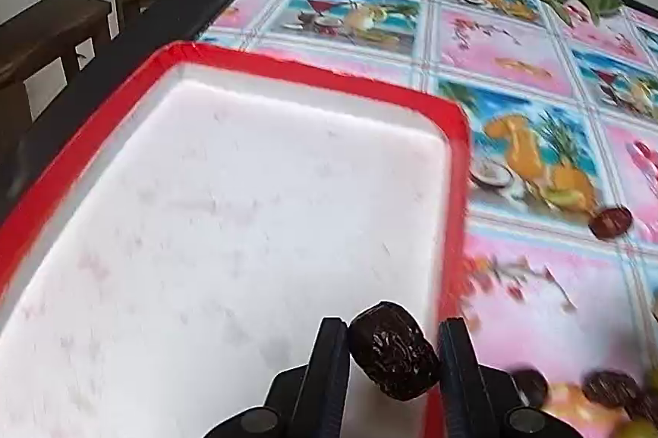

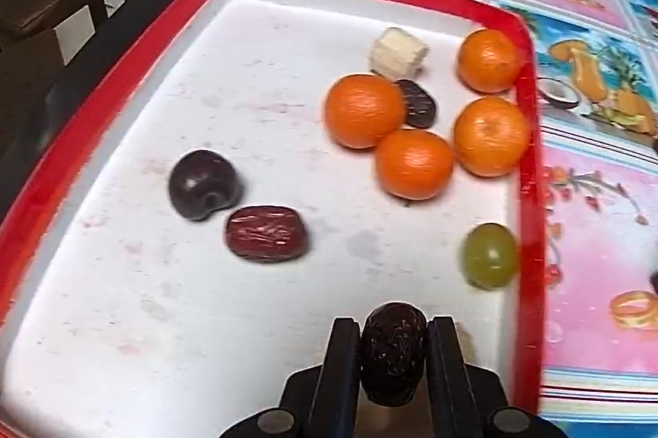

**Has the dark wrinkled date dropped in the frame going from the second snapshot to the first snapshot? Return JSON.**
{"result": "yes"}

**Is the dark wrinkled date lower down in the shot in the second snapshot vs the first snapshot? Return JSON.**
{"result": "no"}

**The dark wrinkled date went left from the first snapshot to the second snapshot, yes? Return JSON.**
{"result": "yes"}

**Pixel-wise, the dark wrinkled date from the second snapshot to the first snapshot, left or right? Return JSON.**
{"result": "right"}

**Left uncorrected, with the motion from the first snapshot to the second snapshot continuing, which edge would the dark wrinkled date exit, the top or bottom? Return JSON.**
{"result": "top"}

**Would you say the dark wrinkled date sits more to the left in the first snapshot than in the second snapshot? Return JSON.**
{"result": "no"}

